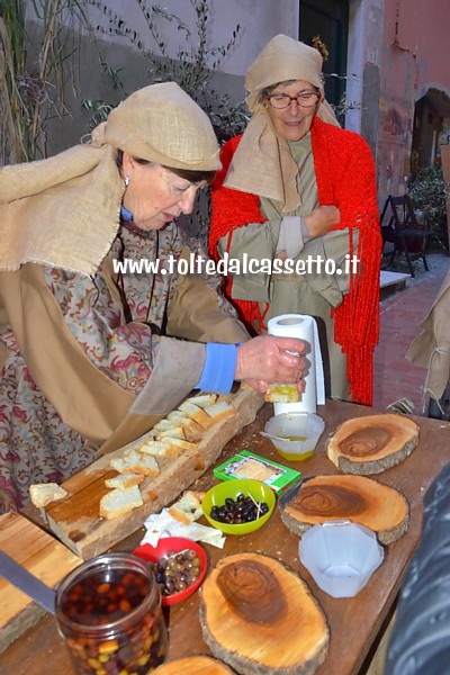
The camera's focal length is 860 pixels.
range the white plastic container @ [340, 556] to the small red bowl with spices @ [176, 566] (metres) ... 0.24
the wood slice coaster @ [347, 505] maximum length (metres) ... 0.21
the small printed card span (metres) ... 0.15
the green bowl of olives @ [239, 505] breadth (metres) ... 0.12
